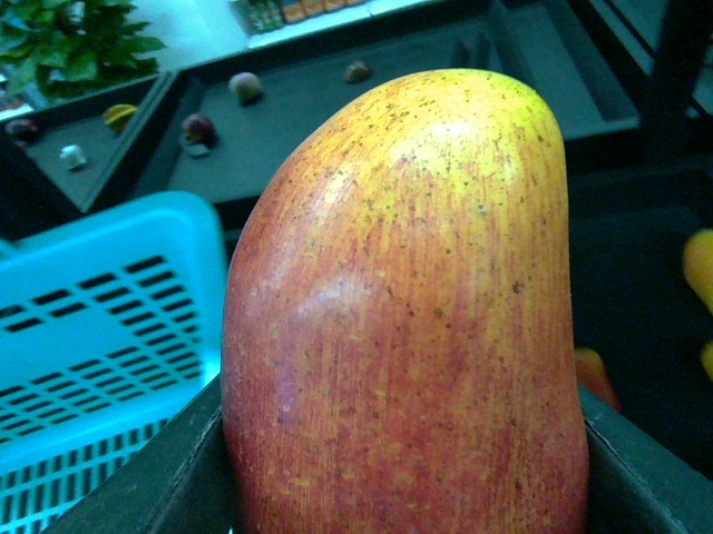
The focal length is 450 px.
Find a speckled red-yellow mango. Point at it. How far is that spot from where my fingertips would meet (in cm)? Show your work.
Where the fingertips would meet: at (391, 372), depth: about 10.0 cm
Speckled red-yellow mango: at (401, 279), depth: about 5.9 cm
Ahead = object depth - fingertip depth = 5.9 - 10.0 = -4.1 cm
Right of the fingertips: about -0.2 cm
Down from the fingertips: about -2.2 cm
Total distance = sqrt(ahead^2 + right^2 + down^2) = sqrt((-4.1)^2 + (-0.2)^2 + (-2.2)^2) = 4.7 cm
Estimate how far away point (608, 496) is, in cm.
7.1
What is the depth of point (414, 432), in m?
0.058
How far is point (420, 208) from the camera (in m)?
0.061
